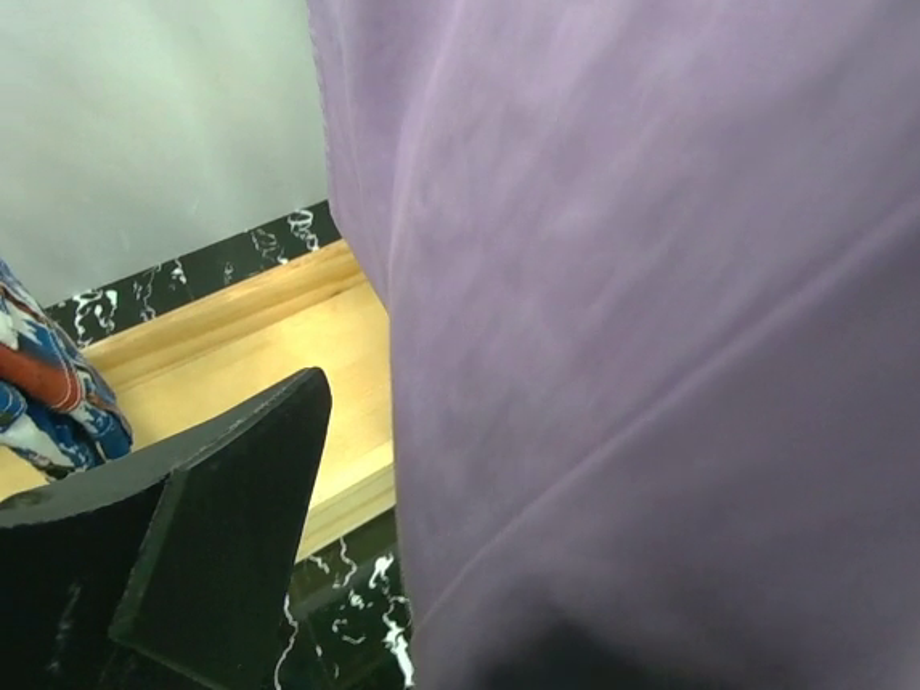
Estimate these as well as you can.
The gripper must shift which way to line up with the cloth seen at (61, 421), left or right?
left
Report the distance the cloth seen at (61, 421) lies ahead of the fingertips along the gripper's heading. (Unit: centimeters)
7.7 centimeters
